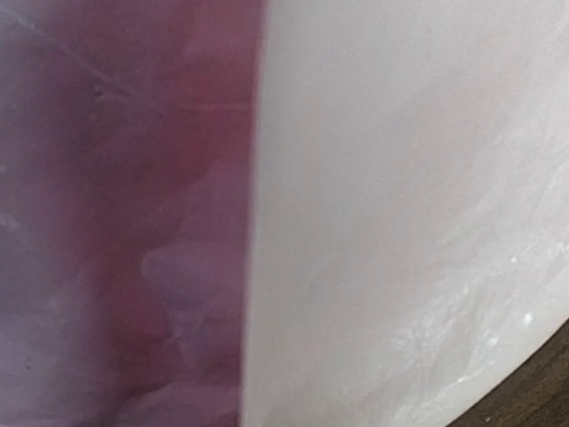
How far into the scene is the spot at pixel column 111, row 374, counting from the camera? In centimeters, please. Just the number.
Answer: 8.0
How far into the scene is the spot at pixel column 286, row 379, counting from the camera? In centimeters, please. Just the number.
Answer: 8.8
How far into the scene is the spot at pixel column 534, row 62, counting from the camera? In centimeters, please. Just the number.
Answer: 10.7
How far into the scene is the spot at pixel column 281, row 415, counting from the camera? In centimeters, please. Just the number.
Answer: 8.8
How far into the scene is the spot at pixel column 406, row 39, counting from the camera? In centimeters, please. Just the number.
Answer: 9.4
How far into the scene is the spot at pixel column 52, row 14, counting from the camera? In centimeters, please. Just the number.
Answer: 7.3
